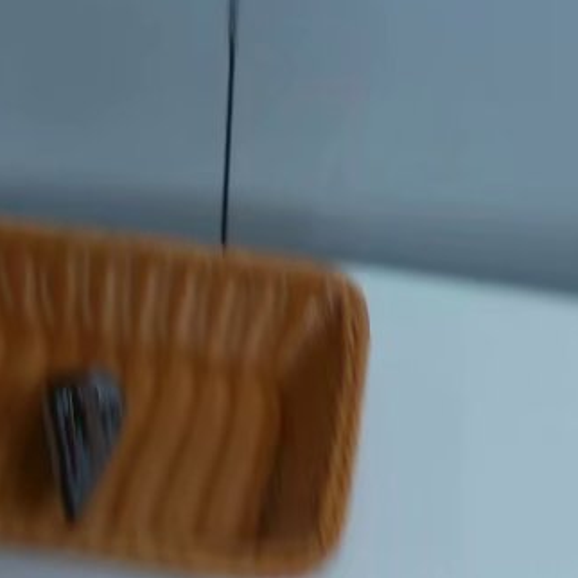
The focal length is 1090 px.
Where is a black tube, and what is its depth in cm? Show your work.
Pixel: (85, 435)
Endpoints: (84, 372), (84, 510)
Apparent span = 510 - 372 = 138 px
Actual span: about 6.6 cm
Distance = focal length * actual span / apparent span = 1090 * 6.6 / 138 = 52.1 cm
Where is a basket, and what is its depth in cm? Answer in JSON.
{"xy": [221, 420], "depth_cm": 63.8}
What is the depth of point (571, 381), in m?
0.69
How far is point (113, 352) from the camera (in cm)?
66.4
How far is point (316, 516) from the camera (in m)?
0.53
